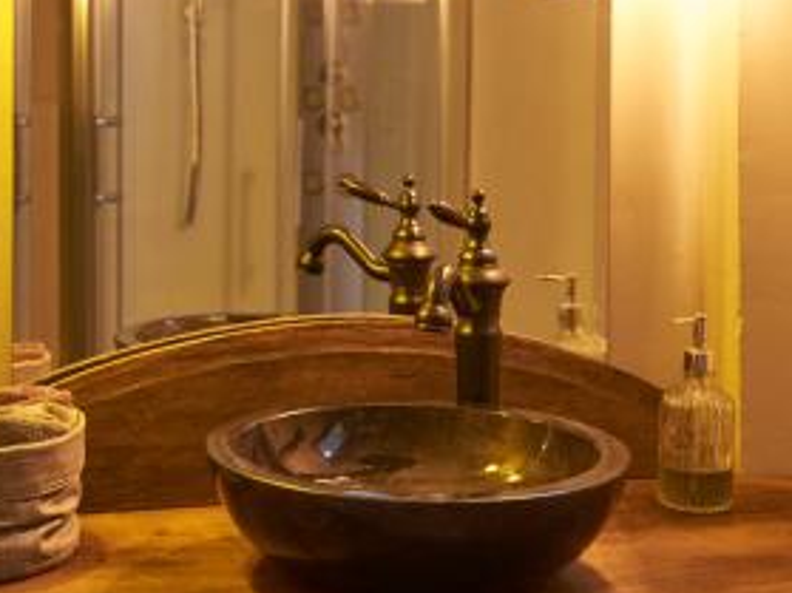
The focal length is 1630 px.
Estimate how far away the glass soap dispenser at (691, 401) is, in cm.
186.0
